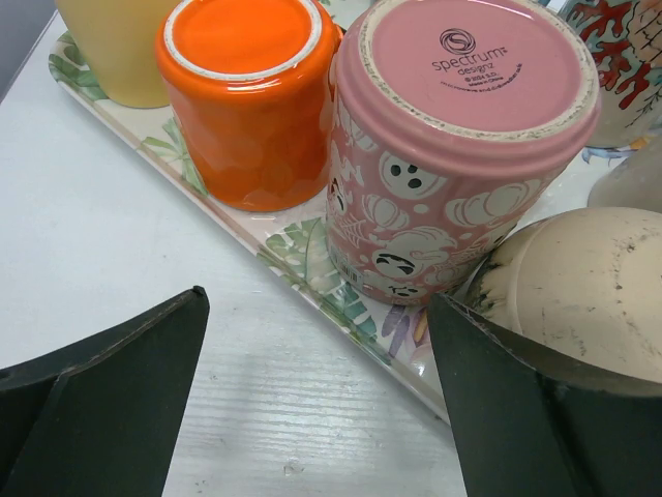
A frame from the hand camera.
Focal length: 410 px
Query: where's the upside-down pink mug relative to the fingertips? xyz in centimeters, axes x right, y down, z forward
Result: (4.1, -4.4, -3.6)
